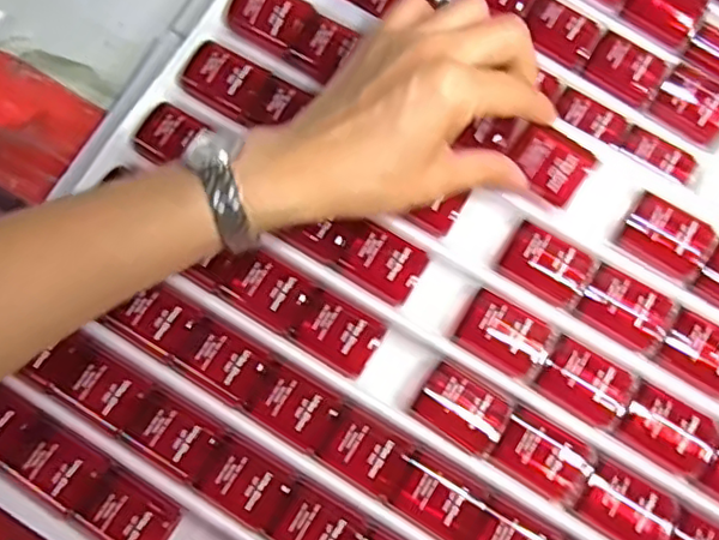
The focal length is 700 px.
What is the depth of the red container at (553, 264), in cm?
34.9
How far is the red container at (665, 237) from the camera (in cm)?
35.2
